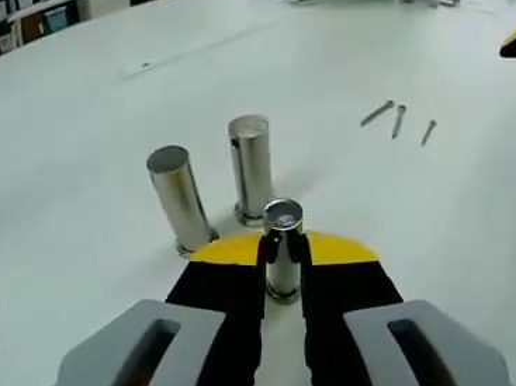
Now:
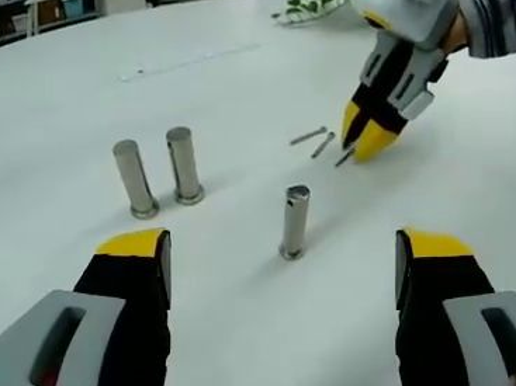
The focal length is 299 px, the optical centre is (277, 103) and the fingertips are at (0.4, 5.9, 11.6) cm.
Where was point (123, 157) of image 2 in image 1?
[165, 175]
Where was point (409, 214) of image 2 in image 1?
[514, 188]
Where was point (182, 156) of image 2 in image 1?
[252, 158]
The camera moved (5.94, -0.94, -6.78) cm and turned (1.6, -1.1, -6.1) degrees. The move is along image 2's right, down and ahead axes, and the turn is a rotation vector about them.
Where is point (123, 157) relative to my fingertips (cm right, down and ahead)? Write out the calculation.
In image 1: (165, 175)
Lens distortion: too large to triangulate
Depth by eye: about 18.5 cm
Right of the camera: about -10.7 cm
Down from the camera: about 3.8 cm
Offset = (right, down, depth) - fingertips = (-10.7, 3.8, 18.5) - (0.4, 5.9, 11.6) = (-11.1, -2.1, 6.9) cm
Would the fingertips close on that exact spot? no
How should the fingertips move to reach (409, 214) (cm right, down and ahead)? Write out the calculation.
In image 1: (514, 188)
Lens distortion: too large to triangulate
Depth by eye: about 23.0 cm
Right of the camera: about 11.6 cm
Down from the camera: about 9.7 cm
Offset = (right, down, depth) - fingertips = (11.6, 9.7, 23.0) - (0.4, 5.9, 11.6) = (11.2, 3.8, 11.4) cm
Would the fingertips close on that exact spot? no
